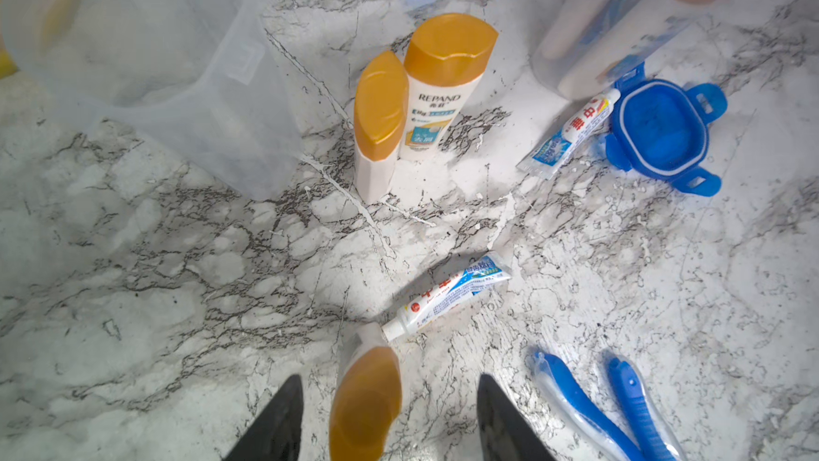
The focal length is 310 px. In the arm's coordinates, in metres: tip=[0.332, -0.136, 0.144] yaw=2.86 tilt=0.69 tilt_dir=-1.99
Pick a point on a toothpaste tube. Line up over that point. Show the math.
Toothpaste tube: at (542, 163)
Spot straight below the gripper: (377, 371)
Offset right in the image ≈ 0.139 m
Offset up in the image ≈ 0.117 m
Image right, in the arm's axes = (cos(yaw), sin(yaw)) = (cos(2.86), sin(2.86)) = (-0.961, 0.278)
Image up, in the arm's axes = (-sin(yaw), cos(yaw)) = (-0.278, -0.961)
Move = offset right × image right + offset up × image up = 0.139 × (-0.961, 0.278) + 0.117 × (-0.278, -0.961) = (-0.166, -0.074) m
New position = tip + move = (0.332, -0.136) + (-0.166, -0.074) = (0.166, -0.210) m
Distance to move = √((-0.166)² + (-0.074)²) = 0.182 m
Lined up before the move (within 0.02 m)? 0.182 ≥ 0.02, so no
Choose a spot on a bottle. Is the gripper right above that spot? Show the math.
Bottle: at (381, 93)
Spot straight below the gripper: (377, 371)
Offset right in the image ≈ 0.002 m
Offset up in the image ≈ 0.102 m
Image right, in the arm's axes = (cos(yaw), sin(yaw)) = (cos(2.86), sin(2.86)) = (-0.961, 0.278)
Image up, in the arm's axes = (-sin(yaw), cos(yaw)) = (-0.278, -0.961)
Move = offset right × image right + offset up × image up = 0.002 × (-0.961, 0.278) + 0.102 × (-0.278, -0.961) = (-0.030, -0.097) m
New position = tip + move = (0.332, -0.136) + (-0.030, -0.097) = (0.302, -0.233) m
Distance to move = √((-0.030)² + (-0.097)²) = 0.102 m
Lined up (within 0.02 m)? 0.102 ≥ 0.02, so no
